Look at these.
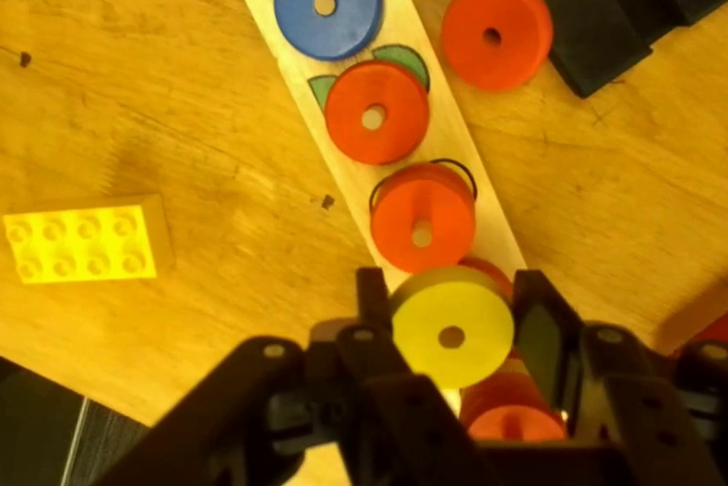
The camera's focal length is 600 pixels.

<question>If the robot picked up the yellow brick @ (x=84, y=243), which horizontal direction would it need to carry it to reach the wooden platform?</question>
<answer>right</answer>
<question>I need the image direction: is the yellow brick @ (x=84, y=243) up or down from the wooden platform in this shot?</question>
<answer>down</answer>
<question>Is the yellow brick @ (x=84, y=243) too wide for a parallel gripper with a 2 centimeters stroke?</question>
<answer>yes</answer>
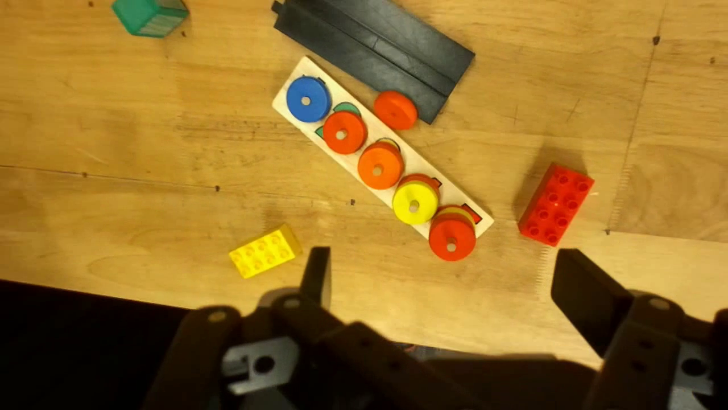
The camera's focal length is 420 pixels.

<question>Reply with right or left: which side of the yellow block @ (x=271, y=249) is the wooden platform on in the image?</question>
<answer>left</answer>
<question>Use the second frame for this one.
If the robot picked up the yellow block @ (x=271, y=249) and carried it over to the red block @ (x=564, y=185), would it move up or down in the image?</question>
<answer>up</answer>
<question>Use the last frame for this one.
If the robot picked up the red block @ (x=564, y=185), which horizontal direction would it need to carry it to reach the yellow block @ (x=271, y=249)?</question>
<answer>left</answer>
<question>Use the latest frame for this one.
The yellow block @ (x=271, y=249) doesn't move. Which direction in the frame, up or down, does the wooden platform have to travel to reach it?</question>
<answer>down</answer>
